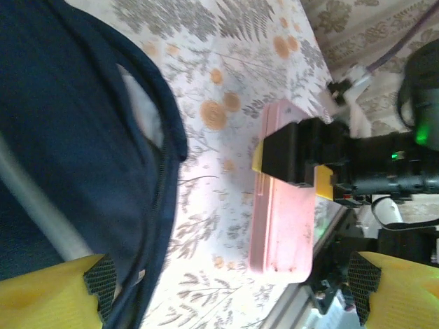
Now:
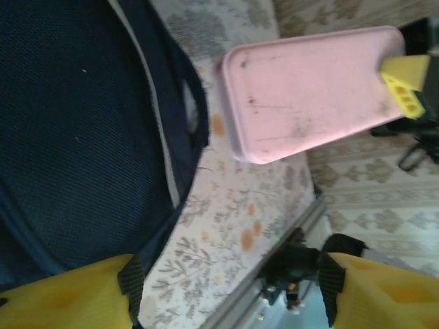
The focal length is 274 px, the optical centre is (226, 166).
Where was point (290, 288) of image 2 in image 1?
[346, 286]
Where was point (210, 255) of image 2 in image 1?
[229, 282]
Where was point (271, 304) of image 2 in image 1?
[322, 313]
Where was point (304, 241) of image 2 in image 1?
[358, 224]
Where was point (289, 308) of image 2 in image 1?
[348, 308]
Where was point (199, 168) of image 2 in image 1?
[195, 179]
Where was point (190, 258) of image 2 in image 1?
[202, 295]
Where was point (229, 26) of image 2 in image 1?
out of view
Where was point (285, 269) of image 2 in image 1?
[335, 269]
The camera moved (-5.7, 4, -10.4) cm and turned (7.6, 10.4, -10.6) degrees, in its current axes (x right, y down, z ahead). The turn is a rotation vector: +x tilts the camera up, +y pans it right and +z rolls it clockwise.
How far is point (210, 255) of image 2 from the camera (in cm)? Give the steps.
In image 1: (229, 282)
Lens distortion: small
With the camera's turn undone = (229, 282) rotated by (-7.6, -10.4, 10.6) degrees = (150, 324)
Disparity in y = 324 - 255 = 69 px
Pixels from centre = 324 - 166 = 158 px
Depth = (focal length * move down - pixels from centre * move ahead) / disparity = (274 * 4 - 158 * (-10.4)) / 69 = (1096 - (-1643.2)) / 69 = 2739.2 / 69 = 39.7 cm
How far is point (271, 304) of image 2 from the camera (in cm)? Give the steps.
In image 1: (322, 313)
Lens distortion: small
With the camera's turn undone = (322, 313) rotated by (-7.6, -10.4, 10.6) degrees = (242, 368)
Disparity in y = 368 - 304 = 64 px
Pixels from centre = 368 - 166 = 202 px
Depth = (focal length * move down - pixels from centre * move ahead) / disparity = (274 * 4 - 202 * (-10.4)) / 64 = (1096 - (-2100.8)) / 64 = 3196.8 / 64 = 50.0 cm
